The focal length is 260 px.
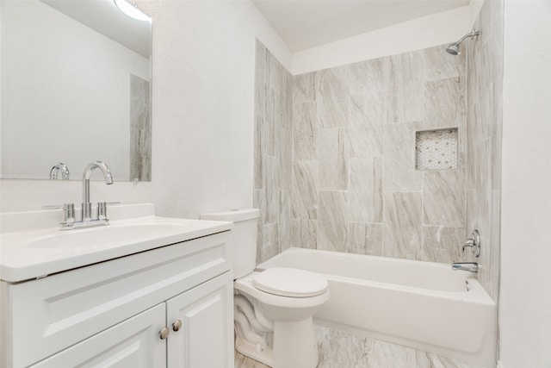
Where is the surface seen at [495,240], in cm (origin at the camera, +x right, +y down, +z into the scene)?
(124, 32, 147)

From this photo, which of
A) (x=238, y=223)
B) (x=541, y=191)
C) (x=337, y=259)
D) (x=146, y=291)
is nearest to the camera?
(x=146, y=291)

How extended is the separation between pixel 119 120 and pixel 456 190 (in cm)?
245

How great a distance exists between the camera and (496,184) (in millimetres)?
1473

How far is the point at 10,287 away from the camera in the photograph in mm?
453

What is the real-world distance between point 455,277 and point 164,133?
2322mm

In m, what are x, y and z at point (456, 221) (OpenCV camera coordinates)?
(1.52, 0.32, 2.18)

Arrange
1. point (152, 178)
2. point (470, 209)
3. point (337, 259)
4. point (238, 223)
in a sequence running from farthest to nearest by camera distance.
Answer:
point (337, 259) > point (470, 209) > point (238, 223) > point (152, 178)

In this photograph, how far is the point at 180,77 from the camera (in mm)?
1431

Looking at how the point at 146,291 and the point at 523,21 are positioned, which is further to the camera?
the point at 523,21

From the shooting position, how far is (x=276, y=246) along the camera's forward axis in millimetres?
2471

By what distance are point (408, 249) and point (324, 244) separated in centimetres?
77

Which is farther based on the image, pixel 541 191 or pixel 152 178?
pixel 152 178

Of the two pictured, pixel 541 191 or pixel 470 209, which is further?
pixel 470 209

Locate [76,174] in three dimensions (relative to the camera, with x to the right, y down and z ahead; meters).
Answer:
(-0.77, -0.04, 1.00)

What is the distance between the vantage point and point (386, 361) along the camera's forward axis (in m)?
1.58

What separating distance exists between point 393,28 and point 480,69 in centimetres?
95

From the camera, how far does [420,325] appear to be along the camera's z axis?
1641mm

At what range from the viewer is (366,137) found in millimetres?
2504

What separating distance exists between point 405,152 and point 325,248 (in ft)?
3.95

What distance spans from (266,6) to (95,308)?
238 cm

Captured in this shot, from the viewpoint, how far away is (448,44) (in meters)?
2.22

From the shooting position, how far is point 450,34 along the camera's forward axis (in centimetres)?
221
